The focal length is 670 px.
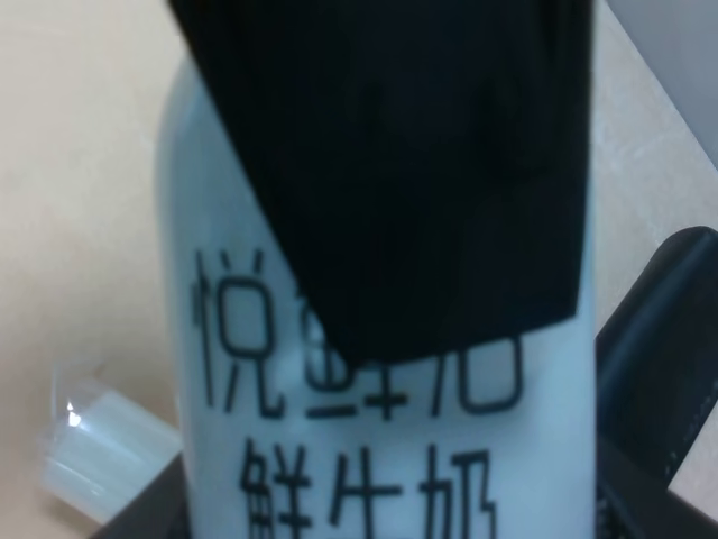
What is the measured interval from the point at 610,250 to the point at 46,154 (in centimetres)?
31.4

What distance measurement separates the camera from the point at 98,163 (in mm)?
354

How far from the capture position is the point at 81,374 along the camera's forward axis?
322 mm

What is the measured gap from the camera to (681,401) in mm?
356

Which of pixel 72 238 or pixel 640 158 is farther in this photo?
pixel 640 158

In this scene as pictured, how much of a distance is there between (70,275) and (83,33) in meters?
0.138

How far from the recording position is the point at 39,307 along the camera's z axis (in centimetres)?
32.6

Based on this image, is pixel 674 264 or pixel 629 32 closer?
pixel 674 264

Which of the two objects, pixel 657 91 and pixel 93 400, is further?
pixel 657 91

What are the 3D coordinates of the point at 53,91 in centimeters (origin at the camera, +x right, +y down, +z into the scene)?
(-15.9, -9.6, 35.9)

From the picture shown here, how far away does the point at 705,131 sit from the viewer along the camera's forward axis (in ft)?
1.449

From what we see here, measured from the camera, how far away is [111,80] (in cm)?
36.9

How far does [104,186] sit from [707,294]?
0.328m

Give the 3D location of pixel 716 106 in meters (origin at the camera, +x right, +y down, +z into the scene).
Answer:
(0.227, -0.106, 0.429)

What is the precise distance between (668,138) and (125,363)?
352 mm

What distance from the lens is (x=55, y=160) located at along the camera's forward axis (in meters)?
0.349

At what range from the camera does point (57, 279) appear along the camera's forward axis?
33.2 centimetres
